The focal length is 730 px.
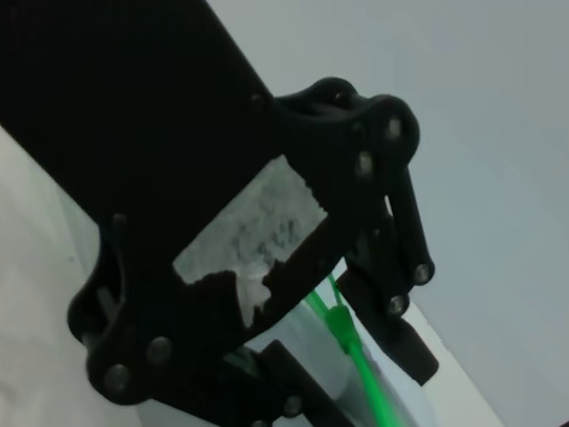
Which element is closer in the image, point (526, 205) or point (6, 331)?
point (6, 331)

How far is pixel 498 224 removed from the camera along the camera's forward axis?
0.41 metres

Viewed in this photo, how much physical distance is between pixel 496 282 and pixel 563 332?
0.04 metres

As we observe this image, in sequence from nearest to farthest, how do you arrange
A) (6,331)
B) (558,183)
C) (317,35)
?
(6,331) → (558,183) → (317,35)

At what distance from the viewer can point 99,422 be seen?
28.1 centimetres

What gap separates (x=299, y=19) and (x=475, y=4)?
0.13 meters

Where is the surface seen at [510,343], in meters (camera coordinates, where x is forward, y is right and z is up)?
(0.420, 0.127, -0.073)

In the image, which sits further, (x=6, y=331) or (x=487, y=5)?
(x=487, y=5)

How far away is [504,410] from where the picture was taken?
42.9cm

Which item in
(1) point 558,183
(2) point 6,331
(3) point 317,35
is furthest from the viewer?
(3) point 317,35

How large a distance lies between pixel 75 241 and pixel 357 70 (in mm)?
226

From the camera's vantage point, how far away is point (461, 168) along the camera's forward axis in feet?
1.40

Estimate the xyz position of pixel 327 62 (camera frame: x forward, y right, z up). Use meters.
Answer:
(0.487, 0.029, 0.102)

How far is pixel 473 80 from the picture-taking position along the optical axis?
415mm

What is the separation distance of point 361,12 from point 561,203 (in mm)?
173

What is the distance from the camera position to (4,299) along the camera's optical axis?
290 mm

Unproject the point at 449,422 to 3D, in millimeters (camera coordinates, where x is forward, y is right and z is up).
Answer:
(404, 89, -113)

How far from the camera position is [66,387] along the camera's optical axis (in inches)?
11.10

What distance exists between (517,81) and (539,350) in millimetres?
147

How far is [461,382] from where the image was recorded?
17.13 inches

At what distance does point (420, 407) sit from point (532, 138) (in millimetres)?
156

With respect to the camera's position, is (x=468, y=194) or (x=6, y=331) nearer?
(x=6, y=331)

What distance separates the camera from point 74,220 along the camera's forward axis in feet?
1.11
